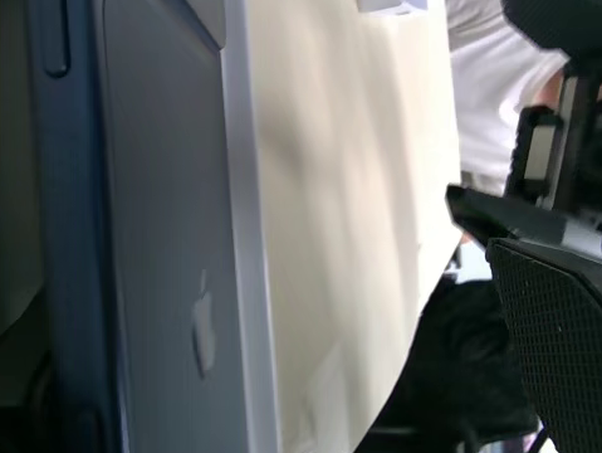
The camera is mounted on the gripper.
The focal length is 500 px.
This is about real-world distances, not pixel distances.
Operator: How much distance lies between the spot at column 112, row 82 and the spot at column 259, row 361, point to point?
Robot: 108 mm.
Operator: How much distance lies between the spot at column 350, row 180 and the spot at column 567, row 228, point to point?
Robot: 126 mm.
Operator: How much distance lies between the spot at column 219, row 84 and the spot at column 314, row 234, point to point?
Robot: 98 mm.
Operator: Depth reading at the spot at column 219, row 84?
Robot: 117 mm.
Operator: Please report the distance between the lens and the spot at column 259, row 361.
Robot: 149 mm.
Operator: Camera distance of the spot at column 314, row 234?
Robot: 204 mm.
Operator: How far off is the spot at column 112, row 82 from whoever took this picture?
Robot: 59 mm.
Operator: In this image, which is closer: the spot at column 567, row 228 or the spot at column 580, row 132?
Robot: The spot at column 567, row 228.
